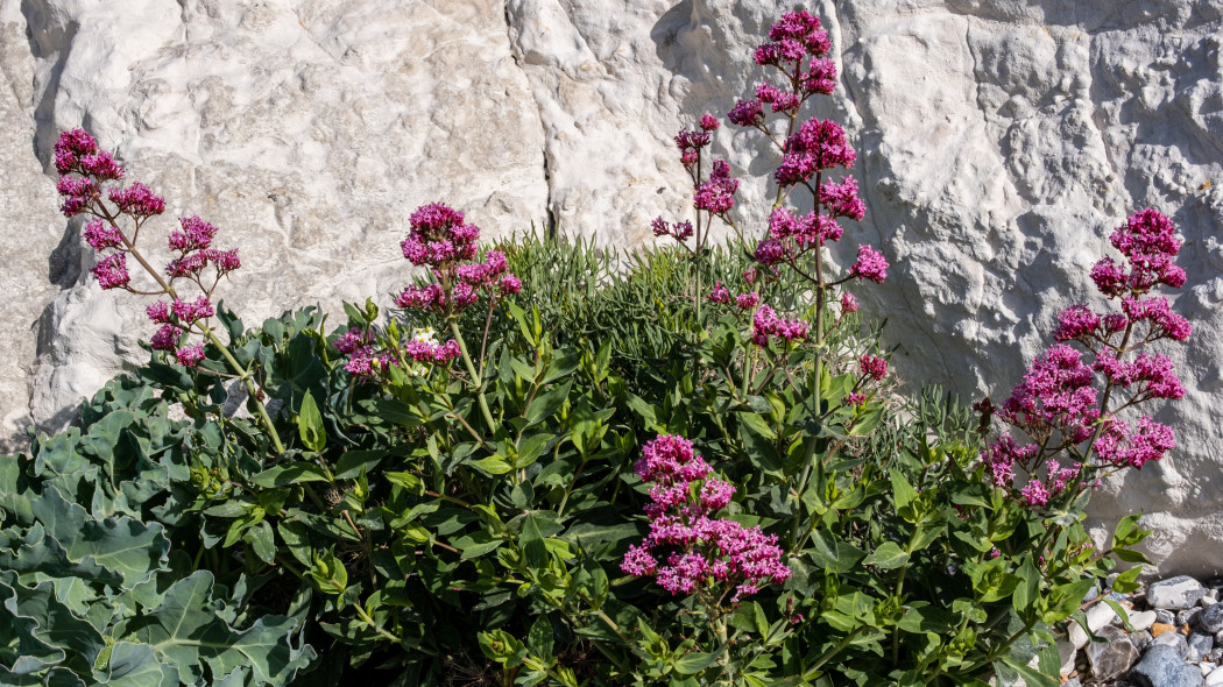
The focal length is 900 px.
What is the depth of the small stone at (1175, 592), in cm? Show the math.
Endpoints: (1147, 601), (1203, 587)
Real size ~ 24.9 cm
Size in the image = sqrt((1203 - 1147)**2 + (601 - 587)**2) = 58 px
Distance from the camera = focal length * real size / size in the image = 900 * 24.9 / 58 = 386.4 cm
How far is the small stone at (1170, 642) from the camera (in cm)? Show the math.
Endpoints: (1153, 639), (1187, 653)
Real size ~ 15.2 cm
Size in the image = sqrt((1187 - 1153)**2 + (653 - 639)**2) = 37 px
Distance from the camera = focal length * real size / size in the image = 900 * 15.2 / 37 = 369.7 cm
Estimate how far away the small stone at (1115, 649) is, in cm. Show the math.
Endpoints: (1091, 673), (1135, 646)
Real size ~ 20.8 cm
Size in the image = sqrt((1135 - 1091)**2 + (673 - 646)**2) = 52 px
Distance from the camera = focal length * real size / size in the image = 900 * 20.8 / 52 = 360.0 cm
